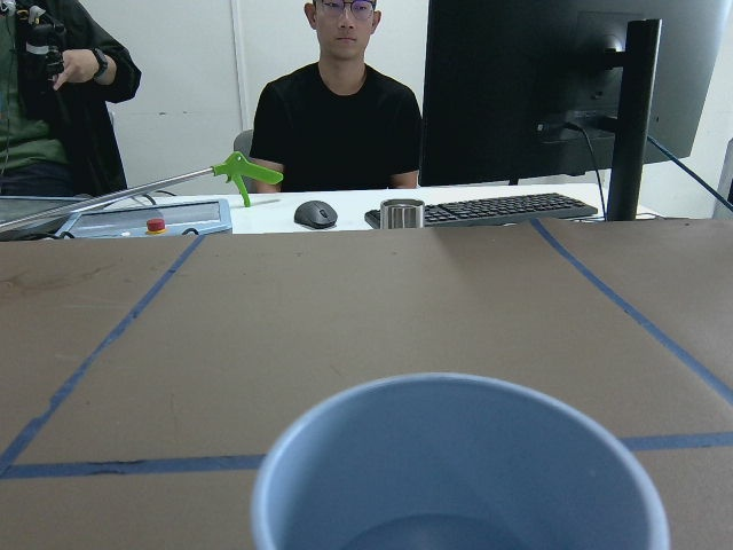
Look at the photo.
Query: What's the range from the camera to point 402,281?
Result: 490 millimeters.
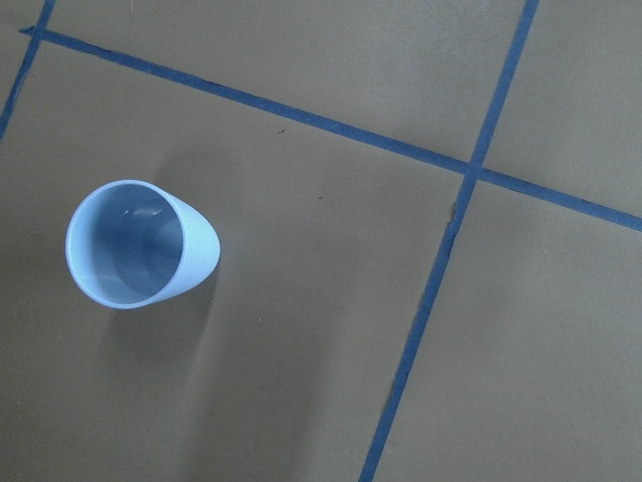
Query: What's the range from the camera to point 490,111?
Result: 373 millimeters.
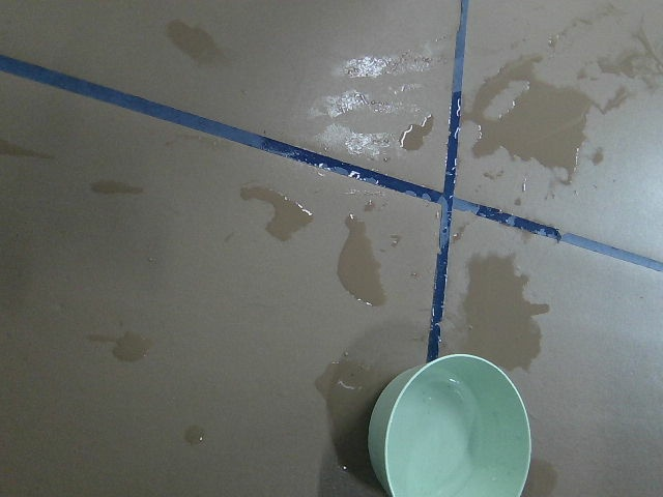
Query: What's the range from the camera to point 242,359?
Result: 313 millimeters.
